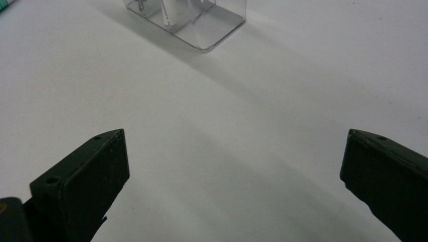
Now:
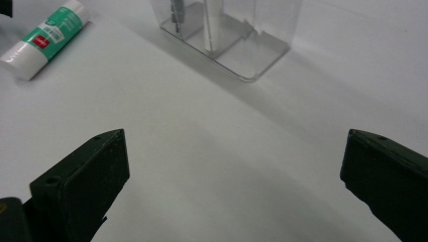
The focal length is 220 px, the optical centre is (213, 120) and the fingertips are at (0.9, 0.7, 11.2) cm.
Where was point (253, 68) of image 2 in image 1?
[209, 40]
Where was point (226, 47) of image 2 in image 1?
[185, 23]
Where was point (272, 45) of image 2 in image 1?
[227, 19]
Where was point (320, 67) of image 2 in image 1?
[271, 37]
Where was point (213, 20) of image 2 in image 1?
[170, 0]
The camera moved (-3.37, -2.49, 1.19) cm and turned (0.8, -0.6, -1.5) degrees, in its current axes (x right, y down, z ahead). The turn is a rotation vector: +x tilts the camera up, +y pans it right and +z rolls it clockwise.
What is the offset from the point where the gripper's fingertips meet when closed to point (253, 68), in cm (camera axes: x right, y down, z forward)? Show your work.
Same point in image 1: (209, 40)
Lens distortion: small
With the camera's turn undone = (209, 40) rotated by (-0.8, 0.6, 1.5) degrees = (213, 43)
Disparity in x = 213 - 253 = -40 px
Pixels from centre = 213 - 213 = 0 px
Depth = (focal length × move right - pixels from centre × move ahead) / disparity = (220 × (-3.37) - 0 × 1.19) / (-40) = (-741.4 - 0) / (-40) = -741.4 / (-40) = 18.5 cm
Right of the camera = (x - centre x) × depth / focal length = (253 - 213) × 18.5 / 220 = 3.4 cm
Down from the camera = (y - centre y) × depth / focal length = (68 - 120) × 18.5 / 220 = -4.4 cm
Offset = (right, down, depth) - fingertips = (3.4, -4.4, 18.5) - (0.9, 0.7, 11.2) = (2.5, -5.1, 7.3) cm
Between the fingers? no
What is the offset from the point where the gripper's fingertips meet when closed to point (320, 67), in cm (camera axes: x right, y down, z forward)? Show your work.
Same point in image 1: (271, 37)
Lens distortion: small
With the camera's turn undone = (271, 37) rotated by (-0.8, 0.6, 1.5) degrees = (275, 42)
Disparity in x = 275 - 320 = -45 px
Pixels from centre = 275 - 213 = 62 px
Depth = (focal length × move right - pixels from centre × move ahead) / disparity = (220 × (-3.37) - 62 × 1.19) / (-45) = (-741.4 - 73.78) / (-45) = -815.18 / (-45) = 18.1 cm
Right of the camera ≈ 8.9 cm
Down from the camera ≈ -4.5 cm
Offset = (right, down, depth) - fingertips = (8.9, -4.5, 18.1) - (0.9, 0.7, 11.2) = (8.0, -5.2, 6.9) cm
Between the fingers? no
